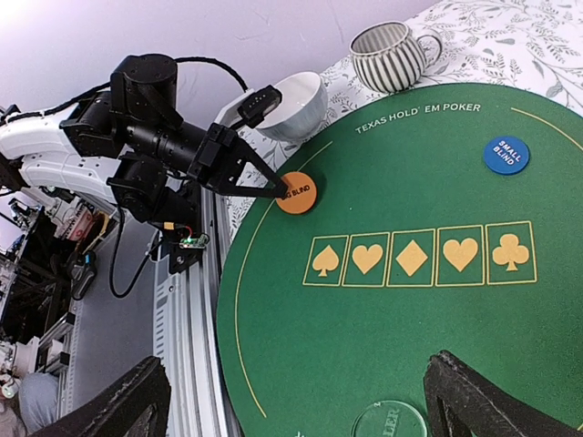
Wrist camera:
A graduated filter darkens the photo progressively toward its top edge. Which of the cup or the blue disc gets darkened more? the cup
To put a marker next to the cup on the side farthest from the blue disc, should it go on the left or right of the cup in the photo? left
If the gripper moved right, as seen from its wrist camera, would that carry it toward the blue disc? yes
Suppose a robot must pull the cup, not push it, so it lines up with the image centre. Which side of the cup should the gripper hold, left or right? left
